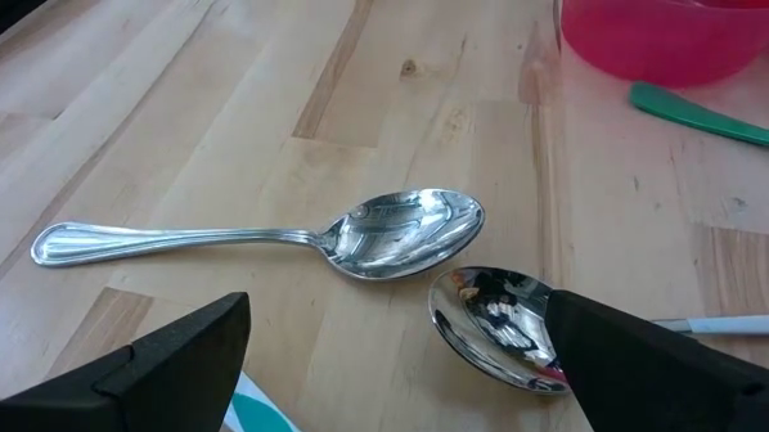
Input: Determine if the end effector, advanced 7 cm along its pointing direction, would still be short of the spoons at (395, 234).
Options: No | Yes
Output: No
